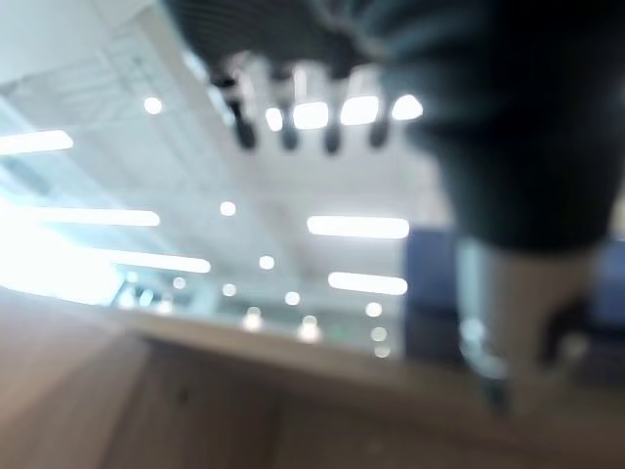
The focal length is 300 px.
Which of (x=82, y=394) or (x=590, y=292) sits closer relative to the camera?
(x=590, y=292)

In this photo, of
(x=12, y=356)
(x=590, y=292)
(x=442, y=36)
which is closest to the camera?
(x=442, y=36)

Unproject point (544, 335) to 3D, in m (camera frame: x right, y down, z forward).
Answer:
(0.060, 0.022, 0.082)

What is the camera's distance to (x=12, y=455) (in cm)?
15.9

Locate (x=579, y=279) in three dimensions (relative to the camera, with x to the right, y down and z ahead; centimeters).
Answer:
(6.2, 0.7, 7.3)

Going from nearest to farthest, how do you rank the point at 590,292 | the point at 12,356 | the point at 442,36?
the point at 442,36
the point at 590,292
the point at 12,356

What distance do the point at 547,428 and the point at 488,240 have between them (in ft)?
0.456

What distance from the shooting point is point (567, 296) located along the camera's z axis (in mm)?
75

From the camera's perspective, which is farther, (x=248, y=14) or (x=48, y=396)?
(x=48, y=396)

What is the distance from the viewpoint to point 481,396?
5.07 inches

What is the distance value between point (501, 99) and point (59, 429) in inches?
10.28

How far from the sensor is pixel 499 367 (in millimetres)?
90

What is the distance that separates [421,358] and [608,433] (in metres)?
0.081

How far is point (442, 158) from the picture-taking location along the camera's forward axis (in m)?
0.063

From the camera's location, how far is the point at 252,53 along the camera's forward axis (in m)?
0.085

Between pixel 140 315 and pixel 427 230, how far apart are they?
0.204m

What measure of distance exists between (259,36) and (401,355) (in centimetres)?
14.7

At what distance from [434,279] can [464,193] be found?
0.081m

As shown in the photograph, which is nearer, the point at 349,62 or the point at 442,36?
the point at 442,36

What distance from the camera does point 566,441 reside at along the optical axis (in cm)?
15.6

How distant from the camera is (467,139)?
58mm

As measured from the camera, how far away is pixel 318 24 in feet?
0.262

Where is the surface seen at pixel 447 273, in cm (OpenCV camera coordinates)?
(5.8, 1.0, 13.9)
